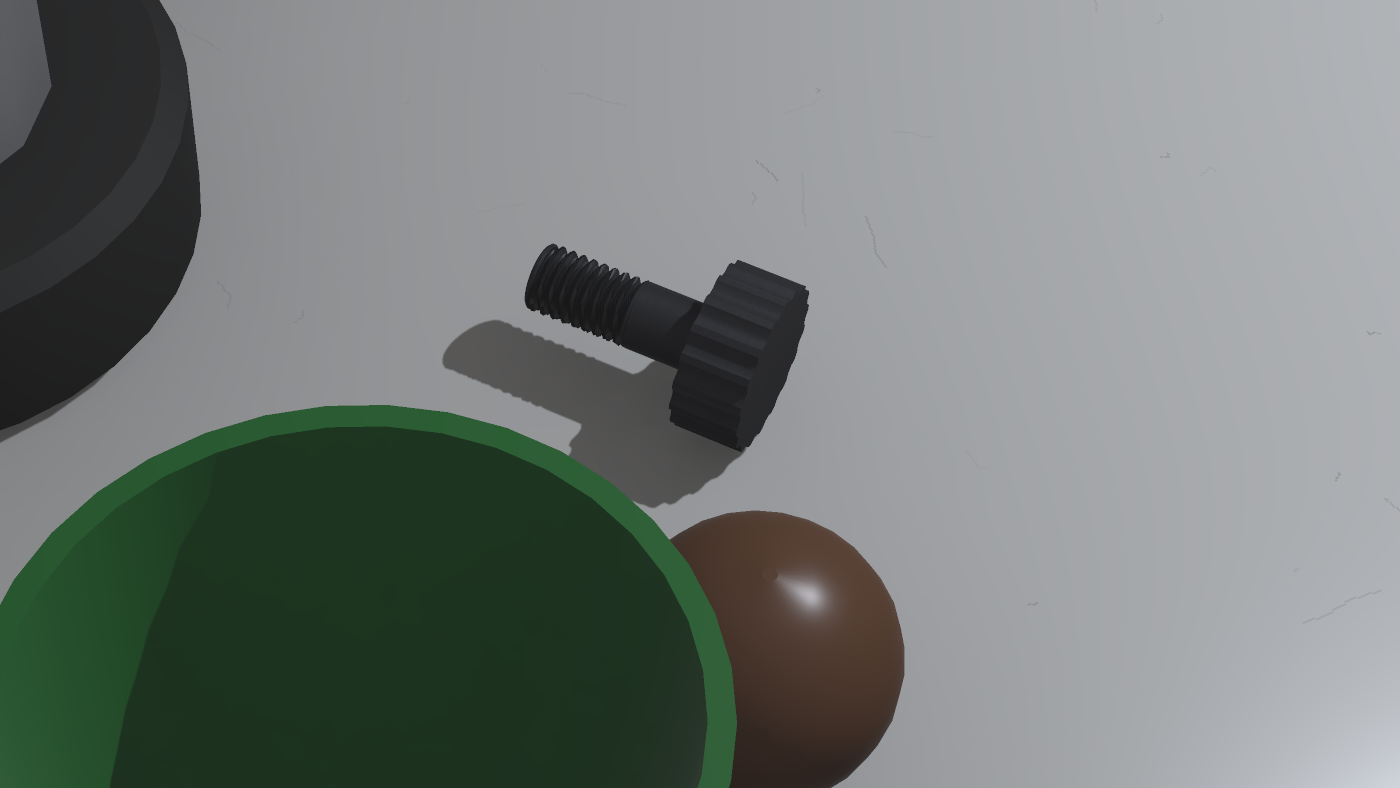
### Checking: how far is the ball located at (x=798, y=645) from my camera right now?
Maybe 14.1 inches.

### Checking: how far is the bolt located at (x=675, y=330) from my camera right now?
Maybe 16.6 inches.

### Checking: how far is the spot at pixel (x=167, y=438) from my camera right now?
Maybe 16.7 inches.

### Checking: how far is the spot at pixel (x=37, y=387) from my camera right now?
Maybe 16.3 inches.

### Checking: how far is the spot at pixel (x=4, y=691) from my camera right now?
Maybe 10.4 inches.

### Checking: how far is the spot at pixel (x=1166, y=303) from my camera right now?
Maybe 18.0 inches.

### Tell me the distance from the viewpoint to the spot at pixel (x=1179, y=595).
The spot at pixel (x=1179, y=595) sits about 16.5 inches away.

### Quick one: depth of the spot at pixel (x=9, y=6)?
Maybe 15.6 inches.

